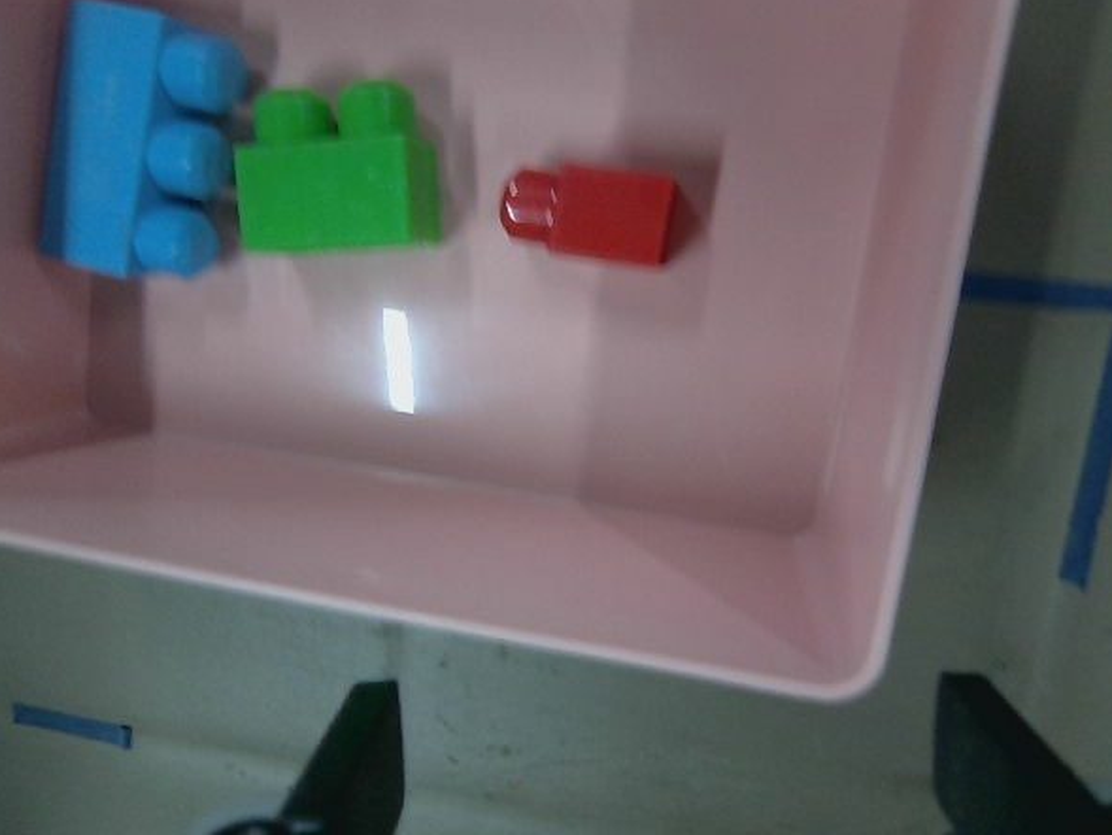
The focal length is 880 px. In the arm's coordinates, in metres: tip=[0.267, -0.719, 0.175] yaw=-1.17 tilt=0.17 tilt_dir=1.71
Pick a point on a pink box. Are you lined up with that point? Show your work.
Pink box: pixel (488, 437)
Where the gripper would land: (707, 501)
Error right in the picture ~ -0.085 m
Error up in the picture ~ 0.024 m
Picture right, in the arm's axes = (cos(yaw), sin(yaw)) = (cos(-1.17), sin(-1.17)) = (0.390, -0.921)
Picture up, in the arm's axes = (-sin(yaw), cos(yaw)) = (0.921, 0.390)
Move = error right * picture right + error up * picture up = -0.085 * (0.390, -0.921) + 0.024 * (0.921, 0.390) = (-0.011, 0.088) m
Target = tip + move = (0.267, -0.719) + (-0.011, 0.088) = (0.256, -0.631) m
Distance to move = sqrt((-0.011)**2 + 0.088**2) = 0.089 m
Lined up (within 0.02 m)? 0.089 >= 0.02, so no
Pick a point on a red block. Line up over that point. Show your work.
Red block: pixel (597, 212)
Where the gripper would land: (707, 501)
Error right in the picture ~ -0.034 m
Error up in the picture ~ 0.105 m
Picture right, in the arm's axes = (cos(yaw), sin(yaw)) = (cos(-1.17), sin(-1.17)) = (0.390, -0.921)
Picture up, in the arm's axes = (-sin(yaw), cos(yaw)) = (0.921, 0.390)
Move = error right * picture right + error up * picture up = -0.034 * (0.390, -0.921) + 0.105 * (0.921, 0.390) = (0.083, 0.072) m
Target = tip + move = (0.267, -0.719) + (0.083, 0.072) = (0.350, -0.647) m
Distance to move = sqrt(0.083**2 + 0.072**2) = 0.110 m
Lined up before moving (within 0.02 m)? 0.110 >= 0.02, so no
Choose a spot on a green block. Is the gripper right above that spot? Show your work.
Green block: pixel (323, 187)
Where the gripper would land: (707, 501)
Error right in the picture ~ -0.129 m
Error up in the picture ~ 0.116 m
Picture right, in the arm's axes = (cos(yaw), sin(yaw)) = (cos(-1.17), sin(-1.17)) = (0.390, -0.921)
Picture up, in the arm's axes = (-sin(yaw), cos(yaw)) = (0.921, 0.390)
Move = error right * picture right + error up * picture up = -0.129 * (0.390, -0.921) + 0.116 * (0.921, 0.390) = (0.057, 0.164) m
Target = tip + move = (0.267, -0.719) + (0.057, 0.164) = (0.324, -0.555) m
Distance to move = sqrt(0.057**2 + 0.164**2) = 0.174 m
Lined up (within 0.02 m)? 0.174 >= 0.02, so no
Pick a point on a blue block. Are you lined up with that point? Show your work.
Blue block: pixel (138, 155)
Where the gripper would land: (707, 501)
Error right in the picture ~ -0.201 m
Error up in the picture ~ 0.132 m
Picture right, in the arm's axes = (cos(yaw), sin(yaw)) = (cos(-1.17), sin(-1.17)) = (0.390, -0.921)
Picture up, in the arm's axes = (-sin(yaw), cos(yaw)) = (0.921, 0.390)
Move = error right * picture right + error up * picture up = -0.201 * (0.390, -0.921) + 0.132 * (0.921, 0.390) = (0.043, 0.237) m
Target = tip + move = (0.267, -0.719) + (0.043, 0.237) = (0.310, -0.482) m
Distance to move = sqrt(0.043**2 + 0.237**2) = 0.241 m
Lined up (within 0.02 m)? 0.241 >= 0.02, so no
